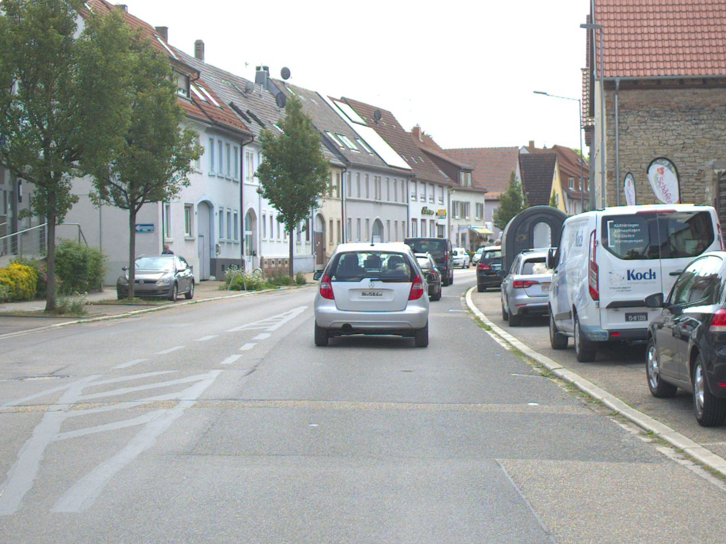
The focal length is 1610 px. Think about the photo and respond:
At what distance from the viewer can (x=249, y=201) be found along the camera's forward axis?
243 feet

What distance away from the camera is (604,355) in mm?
20655

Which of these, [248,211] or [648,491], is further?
[248,211]

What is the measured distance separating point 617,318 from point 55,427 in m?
8.72

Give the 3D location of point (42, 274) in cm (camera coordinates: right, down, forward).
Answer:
(-904, 7, 4538)

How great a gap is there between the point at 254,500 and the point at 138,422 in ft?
15.0

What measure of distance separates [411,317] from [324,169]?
4897 centimetres

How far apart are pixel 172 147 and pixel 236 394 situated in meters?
30.2

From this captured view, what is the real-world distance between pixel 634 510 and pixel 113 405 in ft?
24.5

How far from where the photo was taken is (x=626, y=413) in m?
15.4

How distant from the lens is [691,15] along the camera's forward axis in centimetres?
5515

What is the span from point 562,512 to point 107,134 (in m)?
30.9

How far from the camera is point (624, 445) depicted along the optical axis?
12.9m

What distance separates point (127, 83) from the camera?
3914 centimetres

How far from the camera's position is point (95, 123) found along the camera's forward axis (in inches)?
1581

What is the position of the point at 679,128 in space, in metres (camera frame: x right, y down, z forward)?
(10.61, -4.77, 53.84)

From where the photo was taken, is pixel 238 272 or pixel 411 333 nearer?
pixel 411 333

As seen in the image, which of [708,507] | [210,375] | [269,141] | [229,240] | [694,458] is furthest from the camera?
[269,141]

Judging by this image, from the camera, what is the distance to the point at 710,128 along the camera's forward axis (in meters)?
53.7

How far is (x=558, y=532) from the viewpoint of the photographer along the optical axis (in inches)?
345

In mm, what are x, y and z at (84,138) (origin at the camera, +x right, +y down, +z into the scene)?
(-6746, -3225, 38917)

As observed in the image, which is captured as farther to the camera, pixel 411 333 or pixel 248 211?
pixel 248 211

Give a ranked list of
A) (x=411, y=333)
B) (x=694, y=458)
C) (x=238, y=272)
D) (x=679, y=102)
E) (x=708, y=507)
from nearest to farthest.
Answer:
(x=708, y=507) < (x=694, y=458) < (x=411, y=333) < (x=679, y=102) < (x=238, y=272)
